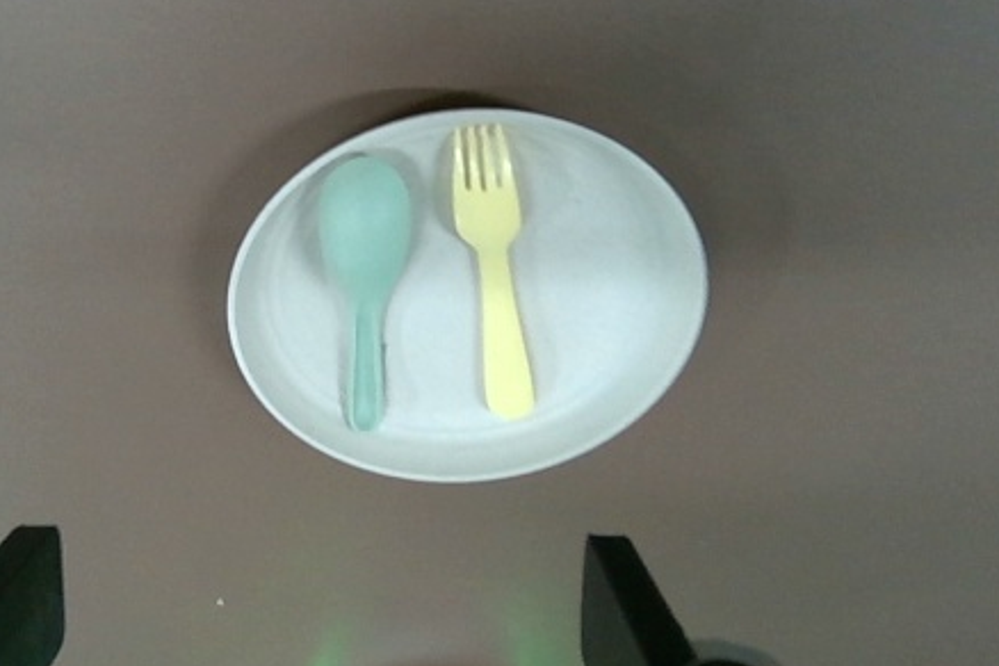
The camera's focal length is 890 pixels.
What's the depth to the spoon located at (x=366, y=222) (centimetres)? 34.7 cm
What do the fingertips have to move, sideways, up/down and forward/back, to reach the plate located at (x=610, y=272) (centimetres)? 11.0 cm to the right / 3.2 cm up / 22.8 cm forward
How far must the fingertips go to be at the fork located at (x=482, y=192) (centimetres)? 21.0 cm
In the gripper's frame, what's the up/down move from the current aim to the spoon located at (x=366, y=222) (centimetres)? 5.7 cm up
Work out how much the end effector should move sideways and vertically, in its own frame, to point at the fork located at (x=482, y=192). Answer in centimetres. 5.0 cm to the right / 6.8 cm up
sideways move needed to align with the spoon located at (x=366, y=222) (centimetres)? 0.4 cm to the right
